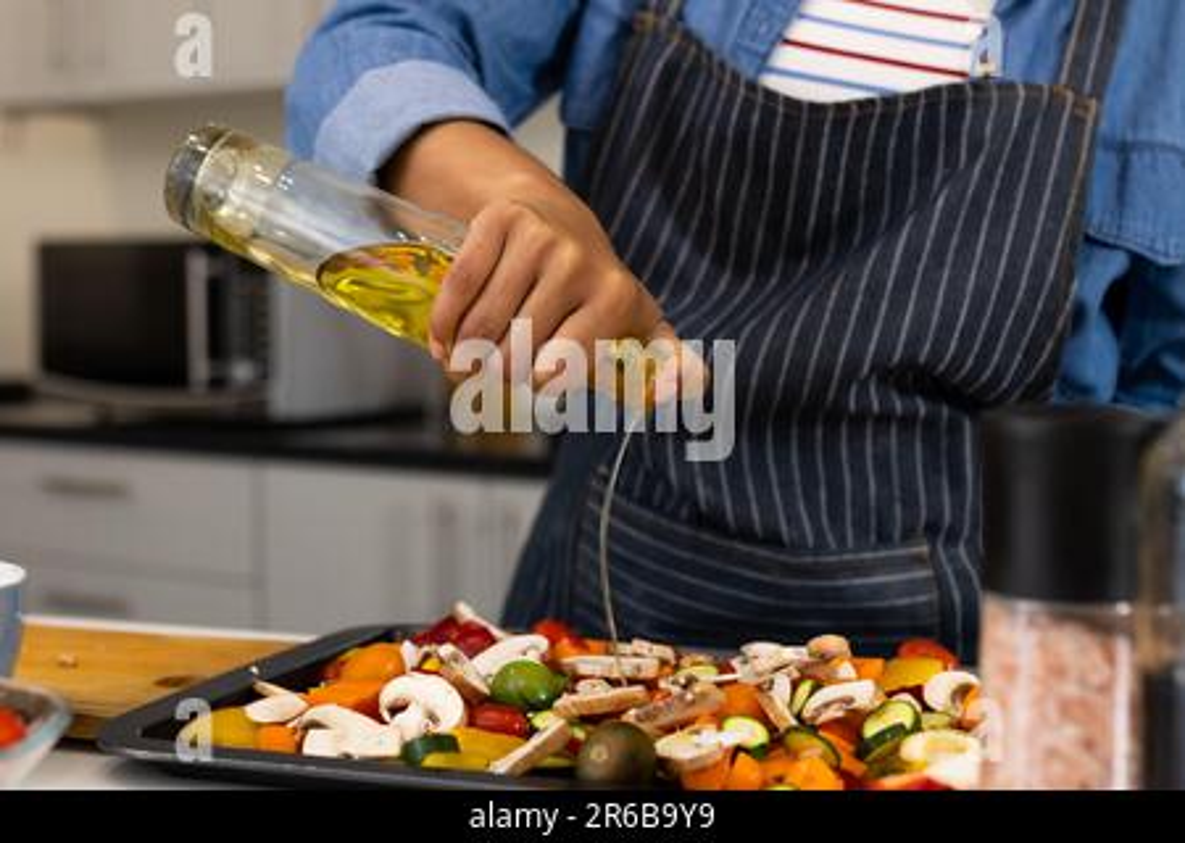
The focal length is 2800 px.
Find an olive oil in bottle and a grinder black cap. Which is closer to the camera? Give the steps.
Olive oil in bottle: pixel (330, 233), depth: about 131.4 cm
Grinder black cap: pixel (1062, 501), depth: about 102.0 cm
Depths: 102.0 < 131.4
Closer to the camera: grinder black cap
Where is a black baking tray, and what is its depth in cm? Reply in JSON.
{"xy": [277, 767], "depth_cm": 120.1}
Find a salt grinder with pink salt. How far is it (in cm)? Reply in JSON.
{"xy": [1062, 596], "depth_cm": 103.3}
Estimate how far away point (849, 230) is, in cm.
164.9
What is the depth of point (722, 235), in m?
1.69
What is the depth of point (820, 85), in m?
1.69
